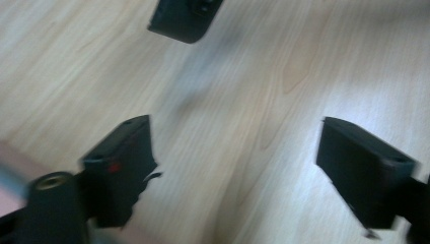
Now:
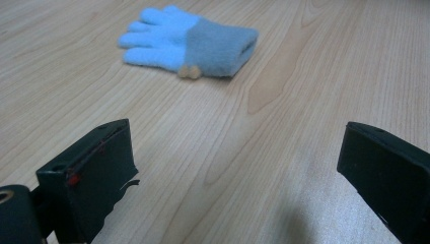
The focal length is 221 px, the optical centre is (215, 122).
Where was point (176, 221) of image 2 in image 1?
[247, 172]
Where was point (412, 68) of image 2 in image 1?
[414, 41]
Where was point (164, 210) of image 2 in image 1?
[238, 167]
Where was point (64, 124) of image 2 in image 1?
[147, 111]
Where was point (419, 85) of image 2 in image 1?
[417, 58]
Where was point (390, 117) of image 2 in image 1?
[390, 89]
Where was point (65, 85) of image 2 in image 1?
[134, 77]
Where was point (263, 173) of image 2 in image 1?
[298, 138]
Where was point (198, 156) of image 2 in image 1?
[253, 129]
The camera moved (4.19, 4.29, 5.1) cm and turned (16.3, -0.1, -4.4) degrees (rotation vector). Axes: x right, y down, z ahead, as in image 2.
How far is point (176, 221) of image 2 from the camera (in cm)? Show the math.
Match in image 1: (247, 172)
Lens distortion: small
Corrected for the turn = (247, 172) rotated by (-16.3, 0.1, 4.4) degrees = (244, 247)
Parallax in x = 244 - 176 = 68 px
Pixels from centre = 244 - 215 = 29 px
Depth = (focal length * move right - pixels from centre * move ahead) / parallax = (221 * 4.19 - 29 * 5.1) / 68 = (925.99 - 147.9) / 68 = 778.09 / 68 = 11.4 cm
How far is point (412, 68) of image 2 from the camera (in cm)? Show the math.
Match in image 1: (414, 41)
Lens distortion: small
Corrected for the turn = (414, 41) rotated by (-16.3, 0.1, 4.4) degrees = (408, 122)
Parallax in y = 122 - 68 = 54 px
Pixels from centre = 122 - 122 = 0 px
Depth = (focal length * move down - pixels from centre * move ahead) / parallax = (221 * 4.29 - 0 * 5.1) / 54 = (948.09 - 0) / 54 = 948.09 / 54 = 17.6 cm
